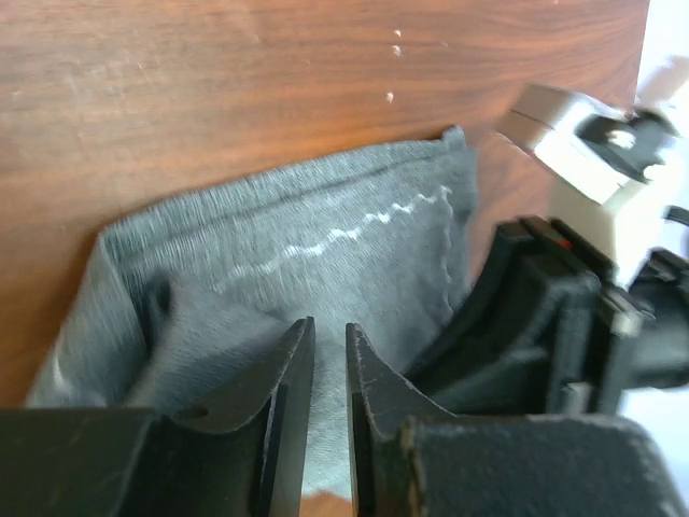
is the point at (620, 170) more distant from the lens than the point at (62, 98)
[a] Yes
[b] No
a
is the point at (464, 129) more distant from the lens than the point at (168, 243)
[a] Yes
[b] No
a
is the point at (324, 276) more distant from the lens than the point at (55, 82)
[a] Yes
[b] No
a
